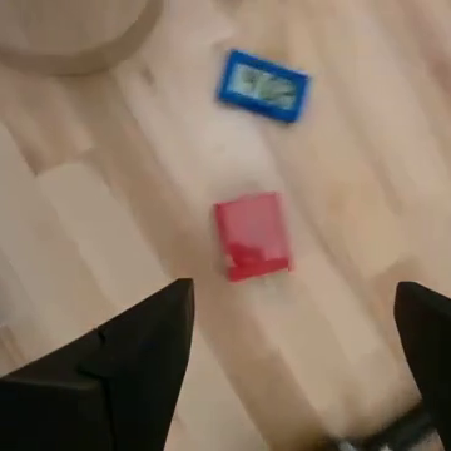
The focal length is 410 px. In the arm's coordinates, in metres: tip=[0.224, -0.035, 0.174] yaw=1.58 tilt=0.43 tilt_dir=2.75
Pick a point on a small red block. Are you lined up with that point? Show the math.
Small red block: pixel (254, 236)
Where the gripper would land: (230, 262)
Offset right in the picture: about 0.016 m
Offset up in the picture: about 0.018 m
Picture right, in the arm's axes = (cos(yaw), sin(yaw)) = (cos(1.58), sin(1.58)) = (-0.009, 1.000)
Picture up, in the arm's axes = (-sin(yaw), cos(yaw)) = (-1.000, -0.009)
Move = offset right * picture right + offset up * picture up = 0.016 * (-0.009, 1.000) + 0.018 * (-1.000, -0.009) = (-0.018, 0.016) m
New position = tip + move = (0.224, -0.035) + (-0.018, 0.016) = (0.206, -0.019) m
Length of the move = sqrt((-0.018)^2 + 0.016^2) = 0.024 m
Lined up (within 0.02 m)? 0.024 >= 0.02, so no
